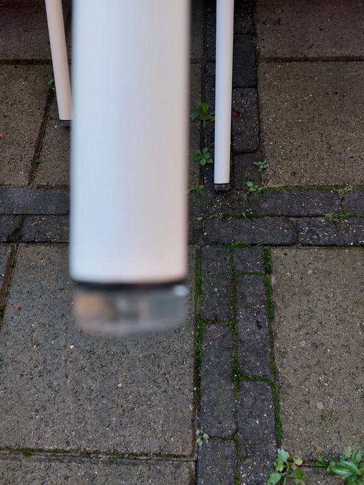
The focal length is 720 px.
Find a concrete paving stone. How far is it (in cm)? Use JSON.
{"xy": [217, 383], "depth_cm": 132.3}
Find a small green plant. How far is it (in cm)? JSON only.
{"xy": [286, 469], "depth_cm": 124.0}
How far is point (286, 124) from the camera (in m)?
1.692
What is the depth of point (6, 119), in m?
1.735
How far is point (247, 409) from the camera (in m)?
1.294
